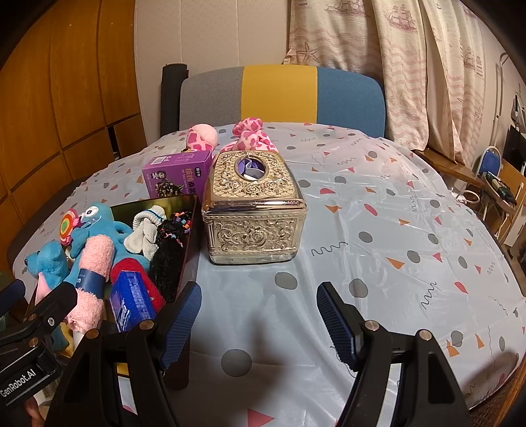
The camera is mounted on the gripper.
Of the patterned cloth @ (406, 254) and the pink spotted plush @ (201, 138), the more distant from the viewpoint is the pink spotted plush.
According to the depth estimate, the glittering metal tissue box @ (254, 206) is 21 cm from the camera.
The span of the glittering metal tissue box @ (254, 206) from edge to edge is 11 cm.
